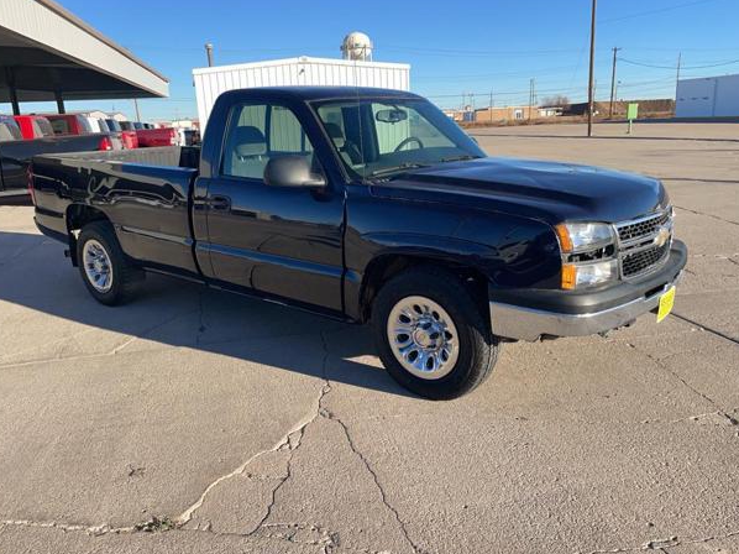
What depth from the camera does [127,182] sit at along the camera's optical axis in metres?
5.56

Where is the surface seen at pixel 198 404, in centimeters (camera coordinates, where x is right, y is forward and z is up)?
(-111, 403, -83)

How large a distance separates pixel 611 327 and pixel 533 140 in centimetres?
3529

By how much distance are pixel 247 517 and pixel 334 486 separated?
0.45 meters

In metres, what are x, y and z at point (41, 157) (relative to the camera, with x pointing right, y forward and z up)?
(-3.53, 6.68, 1.28)

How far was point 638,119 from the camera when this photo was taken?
259ft

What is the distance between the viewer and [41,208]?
678cm

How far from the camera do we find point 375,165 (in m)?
4.24

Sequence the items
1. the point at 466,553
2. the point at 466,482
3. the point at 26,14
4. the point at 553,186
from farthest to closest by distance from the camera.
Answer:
the point at 26,14, the point at 553,186, the point at 466,482, the point at 466,553

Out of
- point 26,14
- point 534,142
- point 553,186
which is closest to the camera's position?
point 553,186

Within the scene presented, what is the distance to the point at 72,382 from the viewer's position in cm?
447

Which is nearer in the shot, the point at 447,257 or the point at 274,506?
the point at 274,506

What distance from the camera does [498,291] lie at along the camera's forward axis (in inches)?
136

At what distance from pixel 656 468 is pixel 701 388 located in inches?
43.0

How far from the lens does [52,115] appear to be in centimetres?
1689

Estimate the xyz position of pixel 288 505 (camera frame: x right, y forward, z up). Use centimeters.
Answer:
(-39, 296, -109)

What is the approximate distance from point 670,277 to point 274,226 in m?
2.60

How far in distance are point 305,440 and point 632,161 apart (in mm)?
18977

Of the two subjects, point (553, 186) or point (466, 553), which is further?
point (553, 186)

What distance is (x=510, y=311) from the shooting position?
342 cm

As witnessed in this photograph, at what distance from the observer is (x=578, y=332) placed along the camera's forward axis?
10.9 feet

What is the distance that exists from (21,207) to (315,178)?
12.0 metres
